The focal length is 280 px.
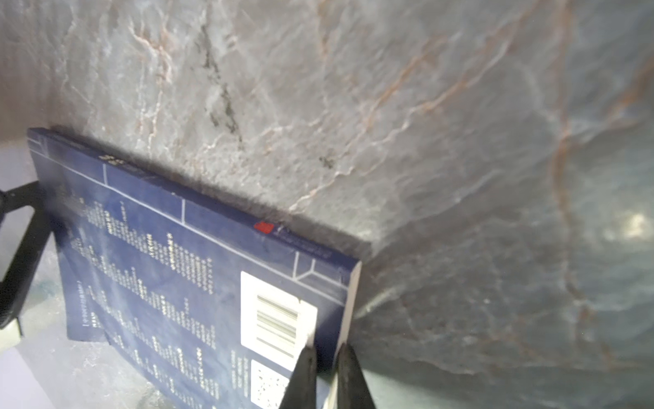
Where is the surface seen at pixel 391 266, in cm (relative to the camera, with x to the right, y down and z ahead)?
(1.8, 1.6, 7.8)

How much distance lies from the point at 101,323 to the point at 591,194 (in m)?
0.24

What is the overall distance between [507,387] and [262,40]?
107mm

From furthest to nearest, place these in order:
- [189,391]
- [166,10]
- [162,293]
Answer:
[189,391] > [162,293] > [166,10]

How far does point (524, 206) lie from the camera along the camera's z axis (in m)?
0.06

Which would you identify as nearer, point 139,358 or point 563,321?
point 563,321

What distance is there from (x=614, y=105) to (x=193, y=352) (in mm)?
160

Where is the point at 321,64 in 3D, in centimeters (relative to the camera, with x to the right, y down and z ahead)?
(-0.1, -3.2, 6.8)

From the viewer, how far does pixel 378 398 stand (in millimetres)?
98

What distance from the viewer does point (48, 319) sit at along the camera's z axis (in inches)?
11.86

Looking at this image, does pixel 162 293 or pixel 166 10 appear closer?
pixel 166 10

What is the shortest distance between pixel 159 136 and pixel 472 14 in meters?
0.11

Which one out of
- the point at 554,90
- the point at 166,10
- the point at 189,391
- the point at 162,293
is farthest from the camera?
the point at 189,391

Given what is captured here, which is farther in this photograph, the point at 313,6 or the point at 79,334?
the point at 79,334

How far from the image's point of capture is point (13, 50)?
0.452ft

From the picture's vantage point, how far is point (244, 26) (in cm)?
7.4

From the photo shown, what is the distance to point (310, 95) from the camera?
0.237ft

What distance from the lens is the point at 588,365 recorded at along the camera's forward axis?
6.3 cm

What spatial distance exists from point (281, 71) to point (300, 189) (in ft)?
0.10

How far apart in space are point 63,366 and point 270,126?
46.7 centimetres

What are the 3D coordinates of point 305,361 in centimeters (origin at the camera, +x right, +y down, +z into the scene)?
(-0.7, 4.3, 8.2)

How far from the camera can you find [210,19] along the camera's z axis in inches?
3.09

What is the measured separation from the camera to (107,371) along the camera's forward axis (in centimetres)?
25.8
